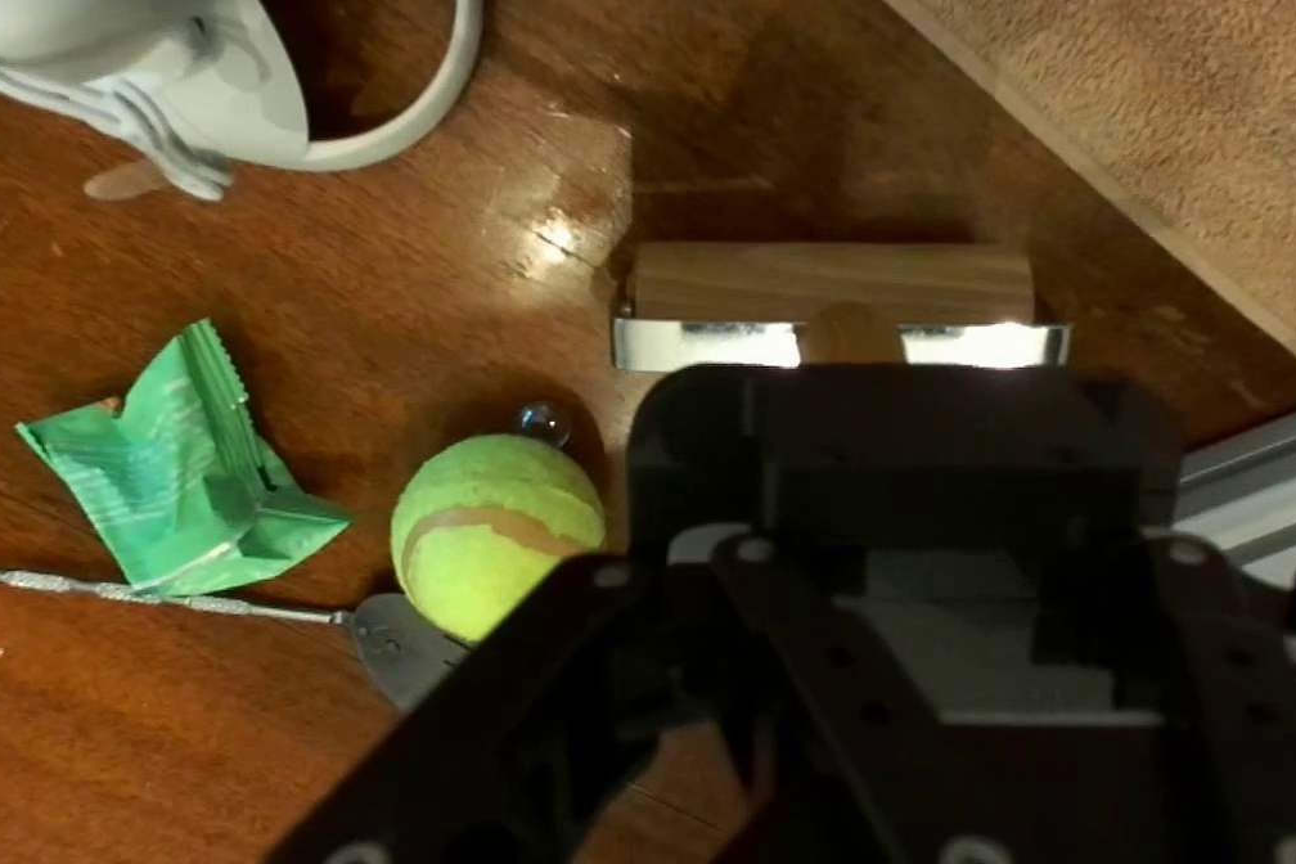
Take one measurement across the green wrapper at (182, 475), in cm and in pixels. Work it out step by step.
Physical size ~ 6.6 cm
Opposite edges: (126, 396), (258, 583)
Size in the image = sqrt((258 - 126)**2 + (583 - 396)**2) = 229 px
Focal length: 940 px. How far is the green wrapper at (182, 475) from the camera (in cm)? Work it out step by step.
Depth = focal length * physical size / size in the image = 940 * 6.6 / 229 = 27.1 cm
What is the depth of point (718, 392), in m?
0.17
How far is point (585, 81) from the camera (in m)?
0.28
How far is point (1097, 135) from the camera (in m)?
0.30
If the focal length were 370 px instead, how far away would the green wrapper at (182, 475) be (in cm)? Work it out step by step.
Depth = focal length * physical size / size in the image = 370 * 6.6 / 229 = 10.7 cm
